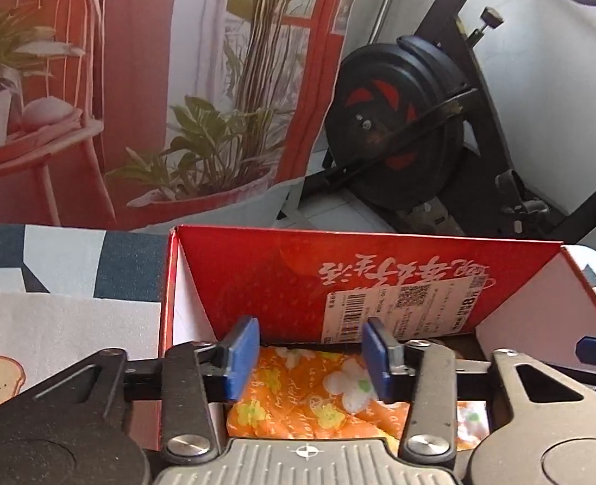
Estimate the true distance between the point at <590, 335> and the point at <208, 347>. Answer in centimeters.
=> Just about 29.2 centimeters.
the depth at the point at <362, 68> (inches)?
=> I'd estimate 41.8 inches.
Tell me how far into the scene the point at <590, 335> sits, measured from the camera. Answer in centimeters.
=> 24.8 centimeters.
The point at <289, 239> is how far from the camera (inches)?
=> Estimated at 9.5 inches.
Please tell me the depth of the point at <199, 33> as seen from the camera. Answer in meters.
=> Roughly 0.580 meters from the viewpoint.
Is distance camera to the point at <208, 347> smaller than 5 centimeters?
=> no
